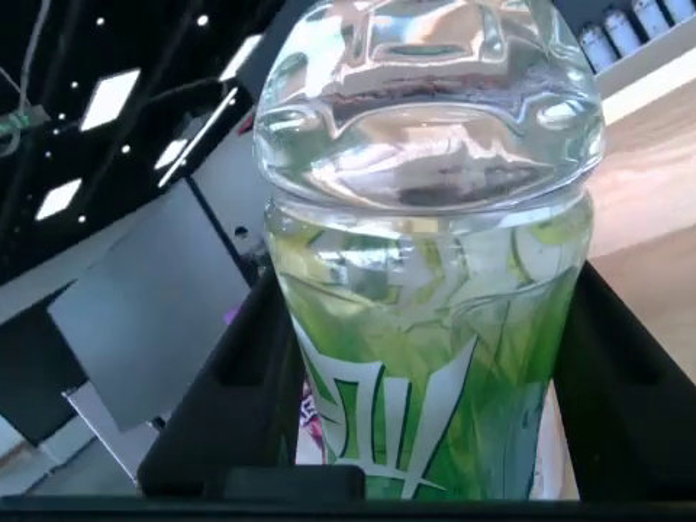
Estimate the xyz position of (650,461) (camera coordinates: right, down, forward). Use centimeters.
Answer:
(4.3, 2.9, 6.4)

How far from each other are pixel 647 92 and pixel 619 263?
0.220 metres

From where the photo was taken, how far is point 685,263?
0.417 m

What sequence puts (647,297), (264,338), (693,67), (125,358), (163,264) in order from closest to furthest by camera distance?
(264,338), (693,67), (647,297), (163,264), (125,358)

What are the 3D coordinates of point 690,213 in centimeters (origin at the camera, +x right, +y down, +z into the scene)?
(34.5, -4.7, 44.8)

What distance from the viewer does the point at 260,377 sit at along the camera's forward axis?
0.089m

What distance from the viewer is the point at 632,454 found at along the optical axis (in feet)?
0.221

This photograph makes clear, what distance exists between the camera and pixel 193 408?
0.082 meters

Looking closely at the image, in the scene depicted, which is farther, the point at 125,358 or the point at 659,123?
the point at 125,358

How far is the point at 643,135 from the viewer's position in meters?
0.434

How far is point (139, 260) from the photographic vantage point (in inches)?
31.14

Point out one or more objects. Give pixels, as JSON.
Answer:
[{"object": "green-label bottle", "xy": [427, 290]}]

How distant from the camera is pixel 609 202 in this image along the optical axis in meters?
0.485

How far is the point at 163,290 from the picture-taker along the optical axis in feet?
2.605

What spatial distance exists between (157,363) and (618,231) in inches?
30.23

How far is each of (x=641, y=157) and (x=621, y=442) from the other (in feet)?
1.534

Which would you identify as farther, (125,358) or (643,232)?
(125,358)
